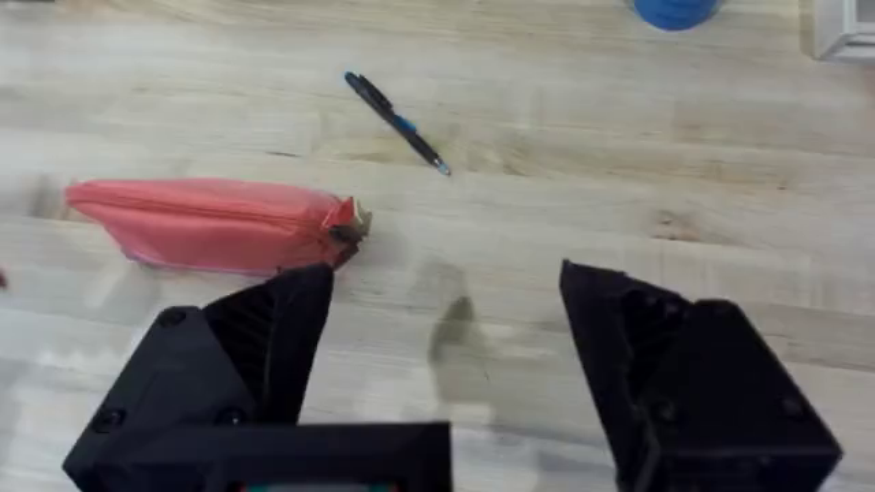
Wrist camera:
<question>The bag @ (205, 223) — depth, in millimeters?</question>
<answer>The bag @ (205, 223) sits about 393 mm away.</answer>
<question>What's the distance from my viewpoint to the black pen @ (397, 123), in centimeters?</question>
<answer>That's 47.6 cm.</answer>
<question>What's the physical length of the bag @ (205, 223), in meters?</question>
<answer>0.210 m end to end.</answer>
